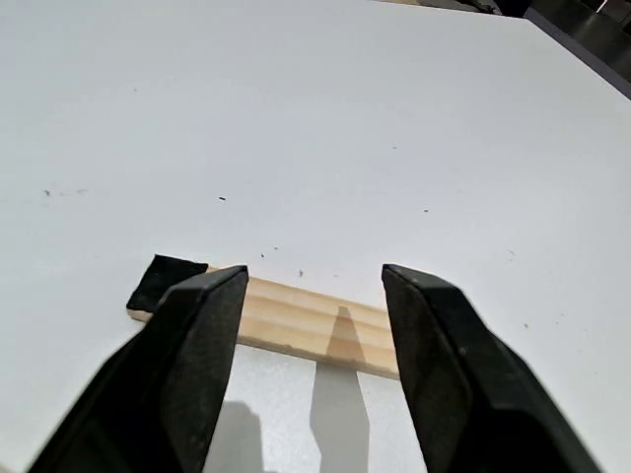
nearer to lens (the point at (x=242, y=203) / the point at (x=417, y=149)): the point at (x=242, y=203)
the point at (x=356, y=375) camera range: 11.9 cm
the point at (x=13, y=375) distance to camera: 9.2 cm
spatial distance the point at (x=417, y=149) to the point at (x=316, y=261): 12.3 cm
